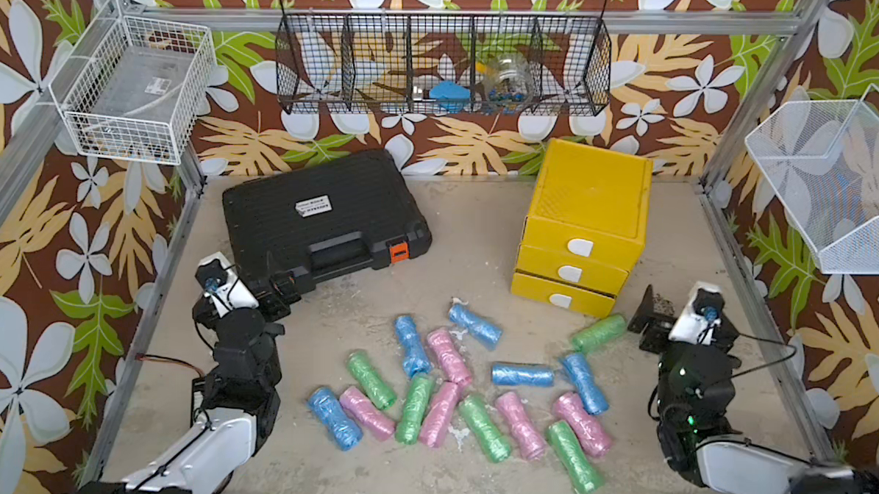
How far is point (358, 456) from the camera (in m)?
0.850
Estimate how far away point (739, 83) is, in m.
1.078
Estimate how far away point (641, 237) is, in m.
0.846
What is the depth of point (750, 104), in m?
1.090
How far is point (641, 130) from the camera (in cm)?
117.5
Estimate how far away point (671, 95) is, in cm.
110.6
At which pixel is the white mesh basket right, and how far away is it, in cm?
(865, 188), 83.0 cm
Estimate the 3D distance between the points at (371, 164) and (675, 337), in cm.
69.9
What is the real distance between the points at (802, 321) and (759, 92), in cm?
45.1
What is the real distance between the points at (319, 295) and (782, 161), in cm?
92.2
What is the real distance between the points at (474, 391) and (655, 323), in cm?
32.0
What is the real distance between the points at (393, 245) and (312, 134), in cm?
33.7
